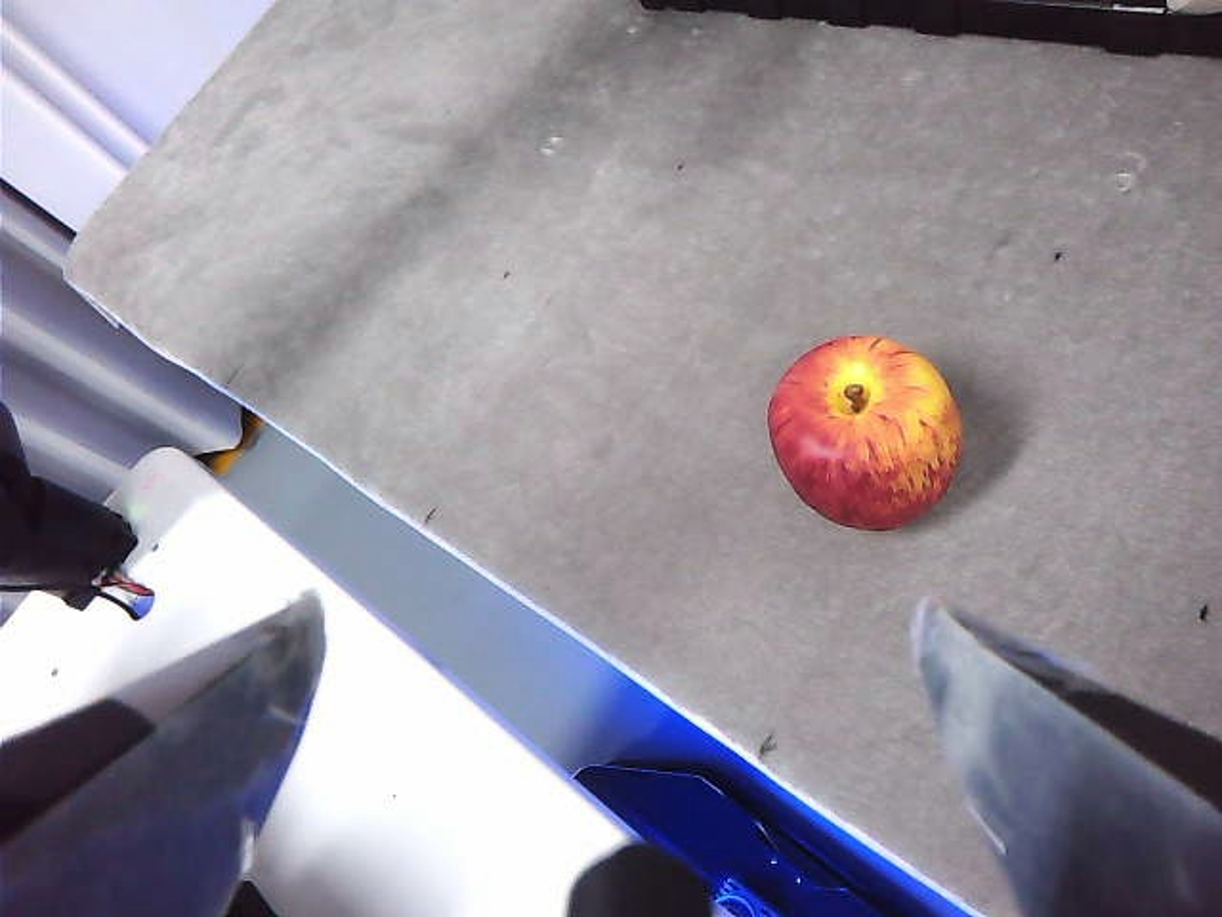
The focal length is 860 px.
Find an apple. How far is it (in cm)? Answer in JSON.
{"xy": [863, 415], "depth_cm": 31.5}
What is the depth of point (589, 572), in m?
0.41
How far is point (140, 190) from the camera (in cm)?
77.5
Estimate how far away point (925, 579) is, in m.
0.34
